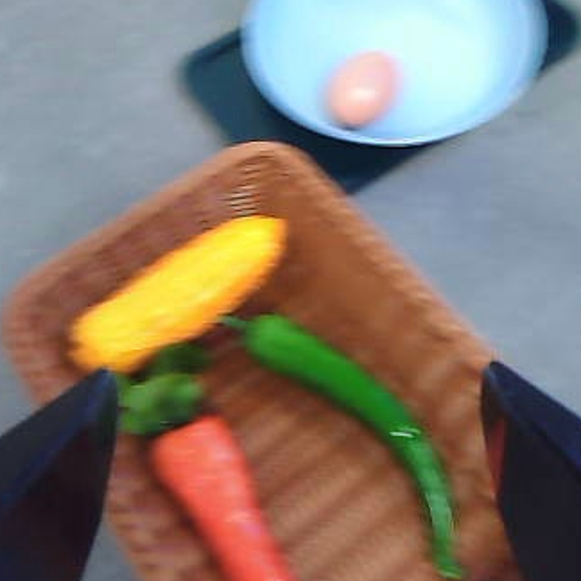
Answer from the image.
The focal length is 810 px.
If I exchange the positions of the egg near x=366, y=83 and the long glossy green chili pepper near x=278, y=343, which way does the long glossy green chili pepper near x=278, y=343 travel in this photo, left or right? Answer: right
Cropping away the lower part of the picture bit by bit, which of the orange-red carrot near x=199, y=459 or the egg near x=366, y=83 is the last to remain? Answer: the egg
A person facing the same way as the camera: which side of the egg near x=366, y=83 is the orange-red carrot near x=199, y=459 on for them, left or right? Answer: left
